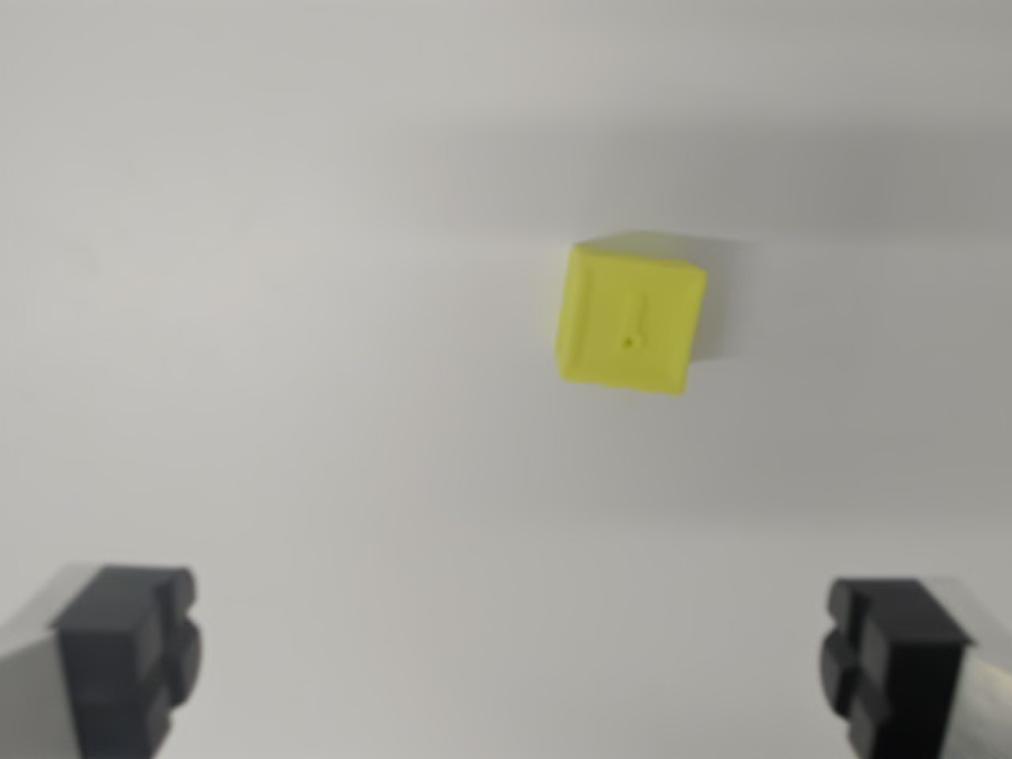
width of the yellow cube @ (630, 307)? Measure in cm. Approximately 5.6 cm.
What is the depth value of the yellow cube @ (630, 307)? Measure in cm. 33.7 cm, roughly.
